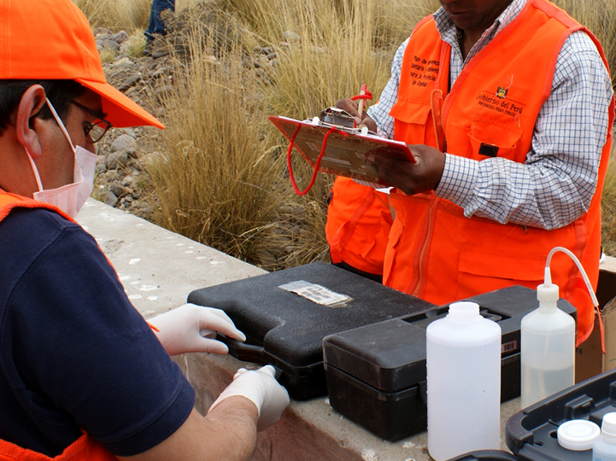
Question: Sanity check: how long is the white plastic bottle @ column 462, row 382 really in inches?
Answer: About 6 inches.

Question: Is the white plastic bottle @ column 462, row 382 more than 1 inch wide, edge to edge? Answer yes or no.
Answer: Yes.

